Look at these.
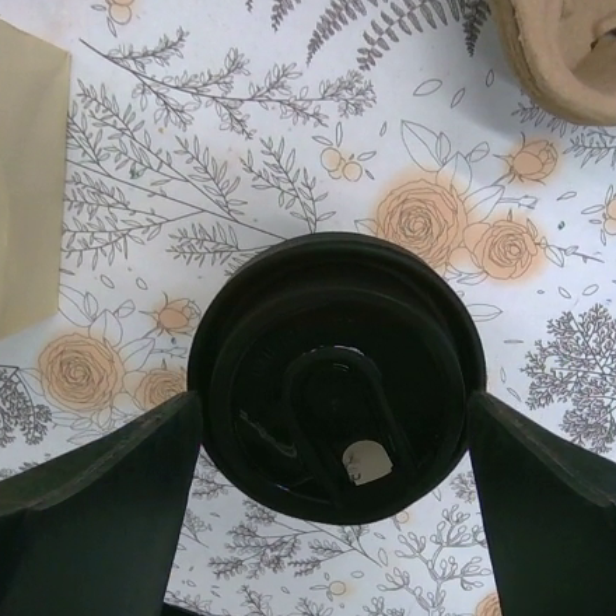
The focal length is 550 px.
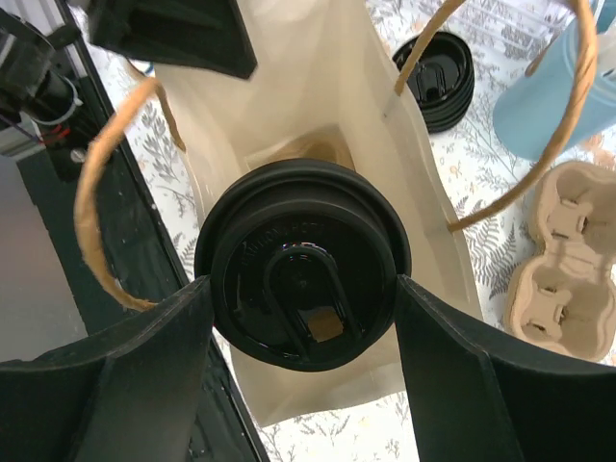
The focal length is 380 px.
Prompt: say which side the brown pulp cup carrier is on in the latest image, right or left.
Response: right

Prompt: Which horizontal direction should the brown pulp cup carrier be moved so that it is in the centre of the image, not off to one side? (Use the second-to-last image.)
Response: left

